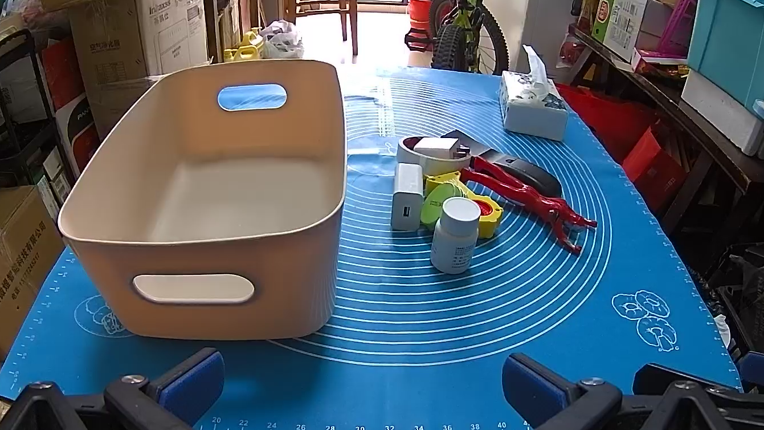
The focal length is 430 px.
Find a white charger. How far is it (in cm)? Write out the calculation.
Pixel: (408, 174)
Edge pixels: (405, 230), (410, 163)
Span in pixels = √((410 − 405)² + (230 − 163)²) = 67 px
Actual span ≈ 6.7 cm
Depth = focal length × actual span ÷ span in pixels = 430 × 6.7 ÷ 67 = 43.0 cm
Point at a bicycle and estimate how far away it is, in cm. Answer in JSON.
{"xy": [458, 31], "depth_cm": 89.4}
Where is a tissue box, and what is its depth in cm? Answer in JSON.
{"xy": [543, 118], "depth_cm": 55.0}
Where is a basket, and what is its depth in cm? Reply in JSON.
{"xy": [201, 218], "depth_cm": 41.1}
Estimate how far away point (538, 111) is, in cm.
54.6
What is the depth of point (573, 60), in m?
1.285
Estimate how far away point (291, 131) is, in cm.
48.3
